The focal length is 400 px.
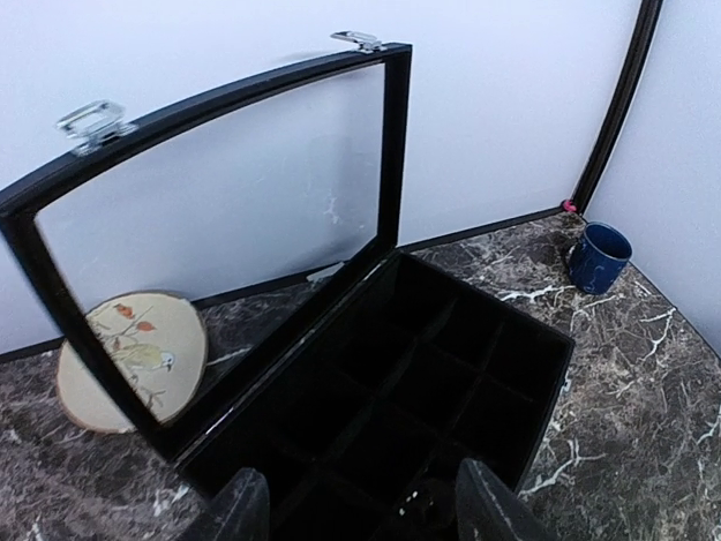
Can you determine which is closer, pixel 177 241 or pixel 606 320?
pixel 177 241

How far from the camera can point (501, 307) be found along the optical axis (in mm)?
434

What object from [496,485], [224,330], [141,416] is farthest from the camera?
[224,330]

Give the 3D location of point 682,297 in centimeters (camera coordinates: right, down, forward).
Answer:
(63.8, 5.0, 60.3)

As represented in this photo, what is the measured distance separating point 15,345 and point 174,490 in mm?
322

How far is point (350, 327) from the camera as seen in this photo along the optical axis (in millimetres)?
423

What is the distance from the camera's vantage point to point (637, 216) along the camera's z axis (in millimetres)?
677

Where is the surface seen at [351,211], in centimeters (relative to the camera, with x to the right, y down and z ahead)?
(-1.2, -7.8, 52.0)

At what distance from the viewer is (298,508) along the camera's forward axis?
0.288 m

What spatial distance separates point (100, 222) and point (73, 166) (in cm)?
27.9

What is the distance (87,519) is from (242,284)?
0.352m

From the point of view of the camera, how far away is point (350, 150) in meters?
0.450

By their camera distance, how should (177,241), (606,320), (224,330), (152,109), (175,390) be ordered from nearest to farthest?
(152,109) < (175,390) < (177,241) < (224,330) < (606,320)

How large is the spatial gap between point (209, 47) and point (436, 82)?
0.274m

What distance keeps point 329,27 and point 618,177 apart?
26.70 inches

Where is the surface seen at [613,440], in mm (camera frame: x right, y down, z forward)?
(310, 206, 386)

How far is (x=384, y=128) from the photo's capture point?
381 mm

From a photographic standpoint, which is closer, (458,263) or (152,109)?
(152,109)

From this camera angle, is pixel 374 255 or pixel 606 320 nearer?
pixel 374 255

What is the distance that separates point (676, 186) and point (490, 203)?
15.19 inches

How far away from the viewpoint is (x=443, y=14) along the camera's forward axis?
15.09 inches

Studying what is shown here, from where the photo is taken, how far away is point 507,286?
566 millimetres

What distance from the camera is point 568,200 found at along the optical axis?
789mm
